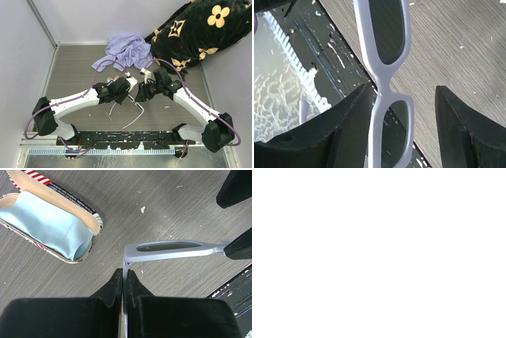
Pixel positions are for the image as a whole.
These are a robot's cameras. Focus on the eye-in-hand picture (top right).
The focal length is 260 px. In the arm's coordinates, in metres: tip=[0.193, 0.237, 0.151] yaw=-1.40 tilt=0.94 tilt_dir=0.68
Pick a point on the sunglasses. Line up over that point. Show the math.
Sunglasses: at (387, 26)
Going straight down, the gripper lands at: (482, 65)
Offset right in the picture ~ -0.014 m
Offset up in the picture ~ 0.037 m
Picture right, in the arm's axes = (cos(yaw), sin(yaw)) = (cos(-1.40), sin(-1.40)) = (0.170, -0.985)
Picture up, in the arm's axes = (-sin(yaw), cos(yaw)) = (0.985, 0.170)
Move = offset right * picture right + offset up * picture up = -0.014 * (0.170, -0.985) + 0.037 * (0.985, 0.170) = (0.034, 0.020) m
Goal = tip + move = (0.193, 0.237) + (0.034, 0.020) = (0.227, 0.257) m
Distance to move = sqrt(0.034**2 + 0.020**2) = 0.039 m
Already lined up (within 0.02 m)? 0.039 >= 0.02, so no
